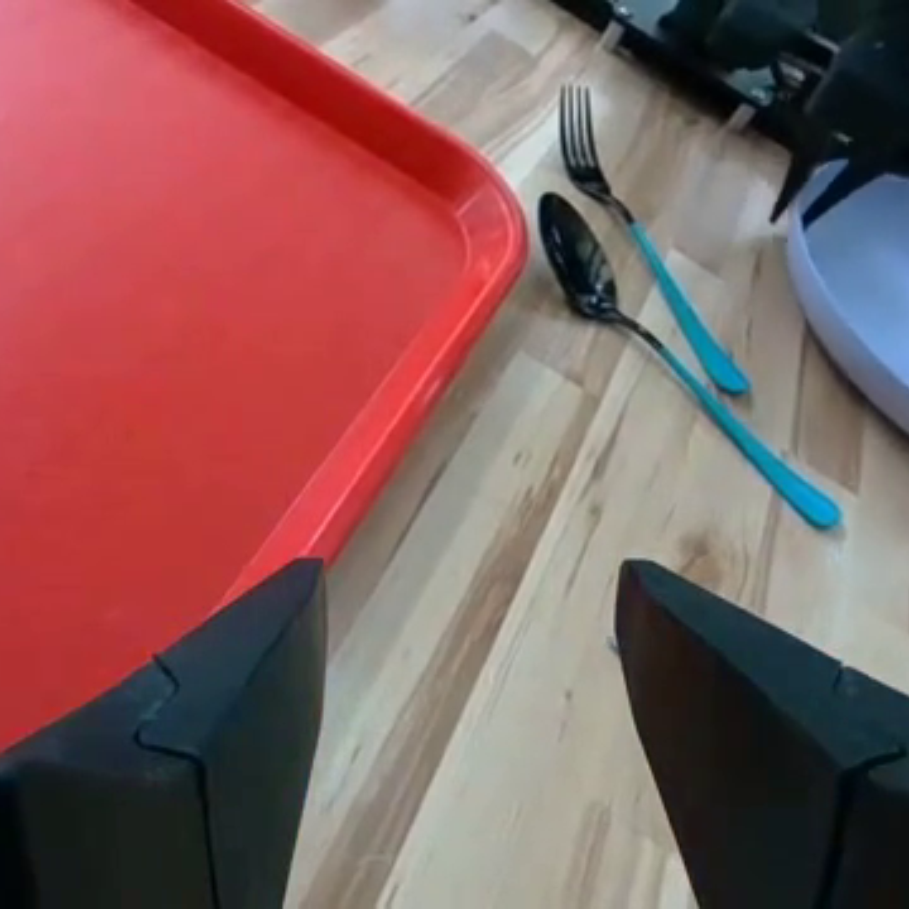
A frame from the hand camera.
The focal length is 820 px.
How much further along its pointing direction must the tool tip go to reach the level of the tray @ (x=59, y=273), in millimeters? 206 mm
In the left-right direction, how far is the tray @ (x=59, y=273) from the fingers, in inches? left: 5.5 in
